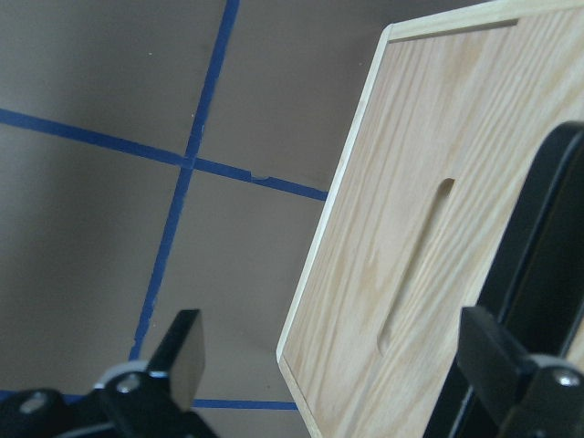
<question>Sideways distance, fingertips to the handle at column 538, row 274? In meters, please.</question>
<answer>0.074 right</answer>
